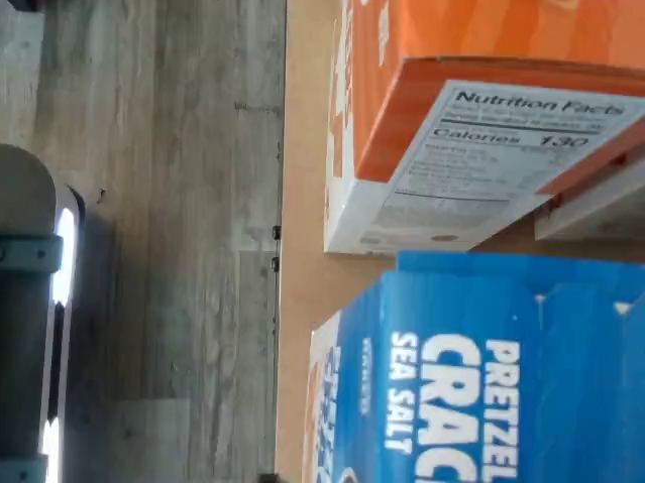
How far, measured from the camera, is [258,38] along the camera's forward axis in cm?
115.2

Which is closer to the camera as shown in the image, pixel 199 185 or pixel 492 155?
pixel 492 155

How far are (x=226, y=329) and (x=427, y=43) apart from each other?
0.938 meters

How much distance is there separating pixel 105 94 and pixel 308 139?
0.870 meters

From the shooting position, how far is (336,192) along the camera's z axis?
263 millimetres

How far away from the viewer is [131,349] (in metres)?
1.007

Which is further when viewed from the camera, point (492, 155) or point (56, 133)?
point (56, 133)

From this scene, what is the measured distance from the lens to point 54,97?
1091mm

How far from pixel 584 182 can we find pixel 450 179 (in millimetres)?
120

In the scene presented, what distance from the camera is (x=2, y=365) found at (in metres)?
0.669

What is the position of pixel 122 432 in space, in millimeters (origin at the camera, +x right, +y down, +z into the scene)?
(-319, 304, 977)

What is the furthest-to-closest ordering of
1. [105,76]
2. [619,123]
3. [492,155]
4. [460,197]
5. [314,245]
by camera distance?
1. [105,76]
2. [314,245]
3. [460,197]
4. [492,155]
5. [619,123]

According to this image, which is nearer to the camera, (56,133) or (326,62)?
(326,62)

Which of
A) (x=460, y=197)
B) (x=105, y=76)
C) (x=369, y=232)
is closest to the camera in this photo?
(x=460, y=197)

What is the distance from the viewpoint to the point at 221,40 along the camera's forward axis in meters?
1.144

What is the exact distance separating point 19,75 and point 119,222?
32.5cm

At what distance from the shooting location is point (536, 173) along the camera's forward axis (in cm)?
18.6

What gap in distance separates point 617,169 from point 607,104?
129 millimetres

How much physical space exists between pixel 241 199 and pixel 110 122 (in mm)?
267

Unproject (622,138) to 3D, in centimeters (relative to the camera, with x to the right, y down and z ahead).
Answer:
(7.8, -2.7, 15.9)

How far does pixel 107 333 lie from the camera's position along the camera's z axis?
3.312ft

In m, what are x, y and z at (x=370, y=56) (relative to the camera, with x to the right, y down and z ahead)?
(0.013, -0.051, 0.169)

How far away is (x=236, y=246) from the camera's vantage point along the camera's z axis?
1.060 meters
